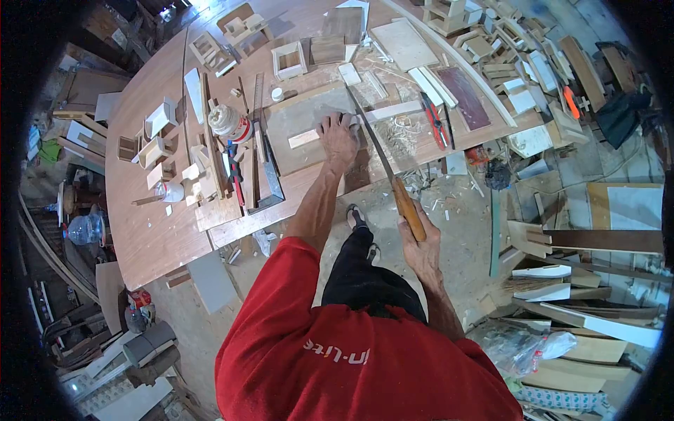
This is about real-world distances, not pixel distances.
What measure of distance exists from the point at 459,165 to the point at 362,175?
0.945 m

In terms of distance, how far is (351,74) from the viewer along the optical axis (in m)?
0.517

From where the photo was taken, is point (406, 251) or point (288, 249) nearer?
point (288, 249)

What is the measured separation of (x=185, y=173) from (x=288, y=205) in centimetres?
39.1

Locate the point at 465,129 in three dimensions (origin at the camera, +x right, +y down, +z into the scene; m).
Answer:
(0.331, -0.251, 0.515)

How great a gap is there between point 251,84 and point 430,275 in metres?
0.726

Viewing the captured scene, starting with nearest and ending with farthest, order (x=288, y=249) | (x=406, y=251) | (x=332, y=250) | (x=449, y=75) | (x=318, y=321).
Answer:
(x=318, y=321), (x=288, y=249), (x=406, y=251), (x=449, y=75), (x=332, y=250)

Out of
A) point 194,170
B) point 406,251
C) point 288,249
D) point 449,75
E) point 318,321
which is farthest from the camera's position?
point 194,170

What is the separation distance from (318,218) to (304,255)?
0.083 metres

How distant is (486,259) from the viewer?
4.266 feet

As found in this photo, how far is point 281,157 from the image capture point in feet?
1.737

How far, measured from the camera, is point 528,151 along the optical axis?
508mm

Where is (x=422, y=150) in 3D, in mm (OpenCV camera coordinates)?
(194, -176, 525)

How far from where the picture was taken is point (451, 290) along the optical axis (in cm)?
131.0

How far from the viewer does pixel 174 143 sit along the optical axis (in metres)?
0.555

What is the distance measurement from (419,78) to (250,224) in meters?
0.633

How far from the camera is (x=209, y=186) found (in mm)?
528

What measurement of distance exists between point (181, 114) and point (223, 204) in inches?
17.10

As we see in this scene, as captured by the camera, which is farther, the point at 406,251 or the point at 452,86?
the point at 452,86

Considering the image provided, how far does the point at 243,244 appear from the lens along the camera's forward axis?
4.350ft

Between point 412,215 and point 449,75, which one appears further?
point 449,75

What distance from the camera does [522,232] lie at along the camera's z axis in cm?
108.4

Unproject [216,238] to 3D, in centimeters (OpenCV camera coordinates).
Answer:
(-39.7, 6.2, 56.2)
